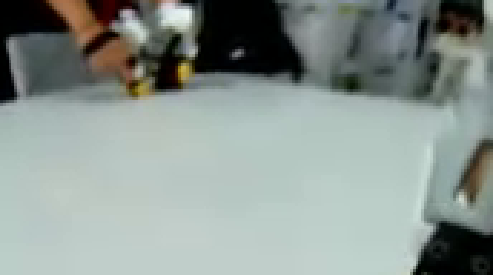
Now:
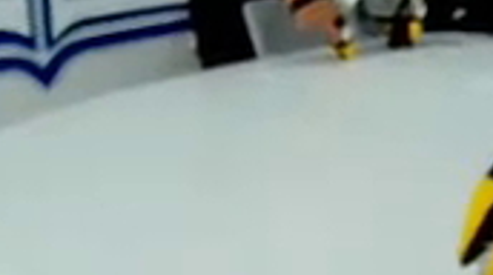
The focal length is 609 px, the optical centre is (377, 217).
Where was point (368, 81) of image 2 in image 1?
[123, 128]
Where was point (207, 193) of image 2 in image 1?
out of view
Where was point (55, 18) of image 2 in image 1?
out of view
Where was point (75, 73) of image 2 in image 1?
out of view
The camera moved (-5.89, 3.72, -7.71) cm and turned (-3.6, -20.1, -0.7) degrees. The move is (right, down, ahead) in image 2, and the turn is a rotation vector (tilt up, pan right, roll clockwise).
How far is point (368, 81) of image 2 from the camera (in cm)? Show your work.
Match in image 1: (123, 128)
Lens distortion: too large to triangulate
Depth ≈ 118.0 cm
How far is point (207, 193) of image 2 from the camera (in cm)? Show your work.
Match in image 1: out of view, so can't triangulate
Depth ≈ 64.4 cm
